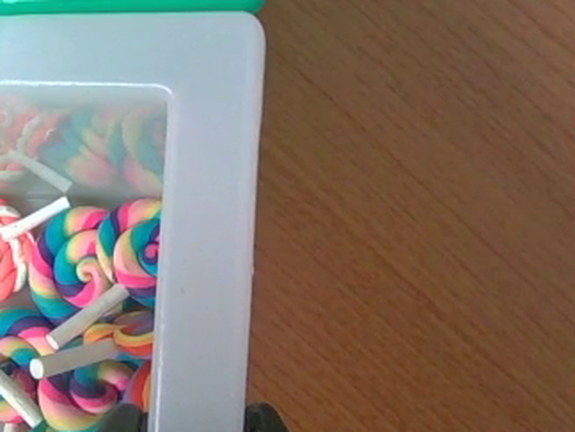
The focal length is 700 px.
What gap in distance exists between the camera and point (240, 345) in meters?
0.08

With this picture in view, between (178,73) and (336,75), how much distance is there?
86 mm

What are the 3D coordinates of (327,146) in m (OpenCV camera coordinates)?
(0.008, -0.015, 0.156)

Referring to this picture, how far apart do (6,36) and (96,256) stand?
0.209 feet

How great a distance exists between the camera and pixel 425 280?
0.496 ft

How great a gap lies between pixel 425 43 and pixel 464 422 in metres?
0.08

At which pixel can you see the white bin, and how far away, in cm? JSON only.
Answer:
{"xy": [215, 216], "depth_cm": 7.6}

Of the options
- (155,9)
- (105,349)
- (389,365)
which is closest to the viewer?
(155,9)

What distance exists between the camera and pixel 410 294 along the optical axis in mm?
151

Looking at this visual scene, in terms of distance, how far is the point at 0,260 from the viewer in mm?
141

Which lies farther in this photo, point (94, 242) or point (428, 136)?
point (428, 136)

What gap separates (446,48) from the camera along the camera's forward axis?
0.16m

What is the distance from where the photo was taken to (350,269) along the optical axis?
152 millimetres

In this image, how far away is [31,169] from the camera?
0.13 meters

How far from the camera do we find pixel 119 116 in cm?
8.8

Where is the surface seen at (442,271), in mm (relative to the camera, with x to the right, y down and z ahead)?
(32, 11, 151)

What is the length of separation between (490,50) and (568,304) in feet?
0.18

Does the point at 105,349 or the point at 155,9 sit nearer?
the point at 155,9
